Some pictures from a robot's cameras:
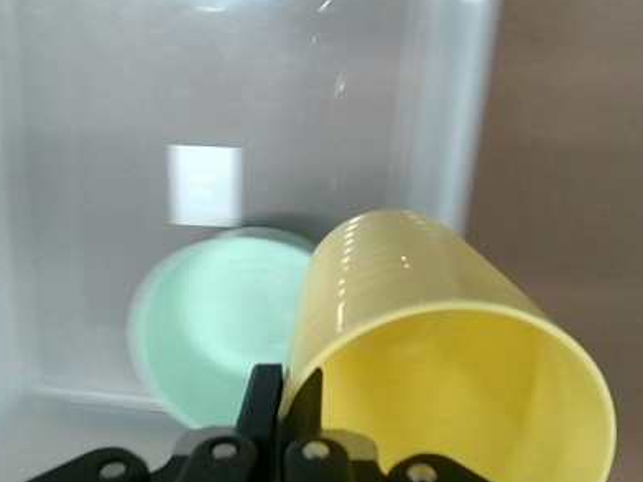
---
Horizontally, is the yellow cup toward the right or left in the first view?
right
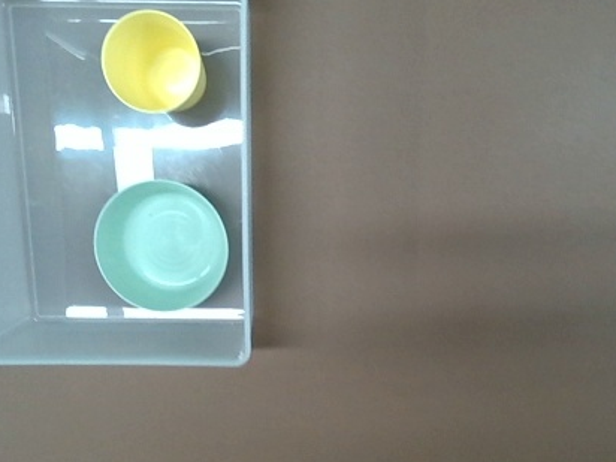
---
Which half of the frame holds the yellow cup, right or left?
left
